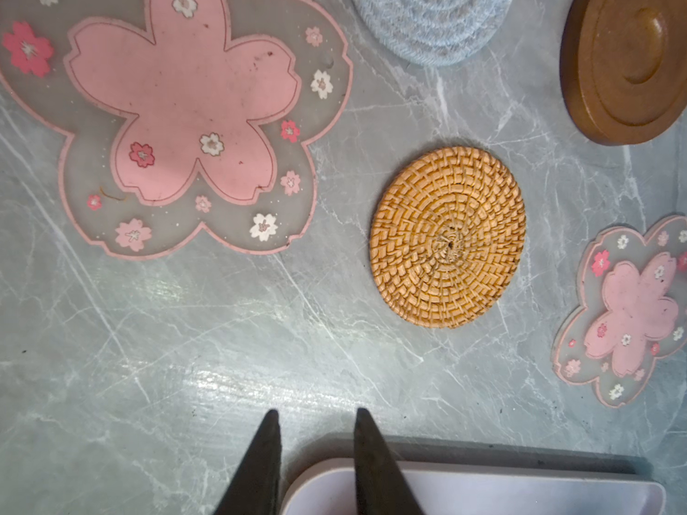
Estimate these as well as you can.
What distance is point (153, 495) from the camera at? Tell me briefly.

About 178 mm.

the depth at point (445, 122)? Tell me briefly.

Its depth is about 185 mm.

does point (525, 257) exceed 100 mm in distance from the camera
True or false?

True.

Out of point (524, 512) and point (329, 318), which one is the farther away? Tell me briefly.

Point (524, 512), it's more distant.

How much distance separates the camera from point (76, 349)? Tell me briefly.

148 mm.

